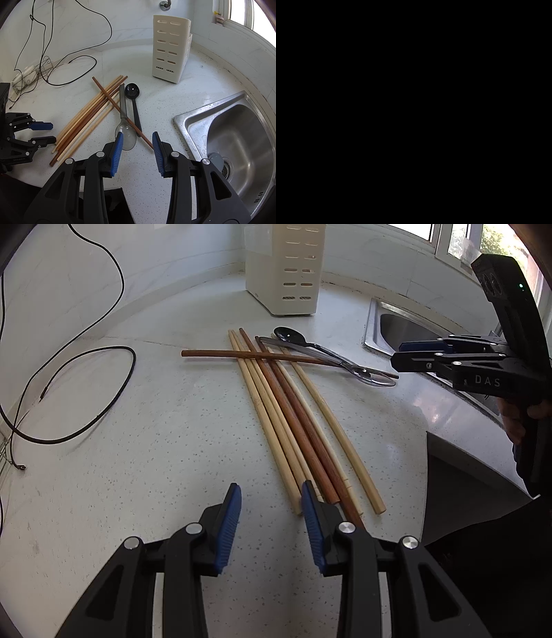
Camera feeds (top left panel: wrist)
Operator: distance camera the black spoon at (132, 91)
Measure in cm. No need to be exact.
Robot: 23 cm
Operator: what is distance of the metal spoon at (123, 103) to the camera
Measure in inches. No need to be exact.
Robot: 8 in
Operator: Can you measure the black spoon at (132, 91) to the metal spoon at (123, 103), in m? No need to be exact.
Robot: 0.04 m
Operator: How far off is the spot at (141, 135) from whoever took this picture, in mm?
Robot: 166 mm
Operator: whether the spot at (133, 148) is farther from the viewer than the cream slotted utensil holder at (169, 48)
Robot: Nope
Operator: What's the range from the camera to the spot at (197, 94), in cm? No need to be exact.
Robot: 24 cm
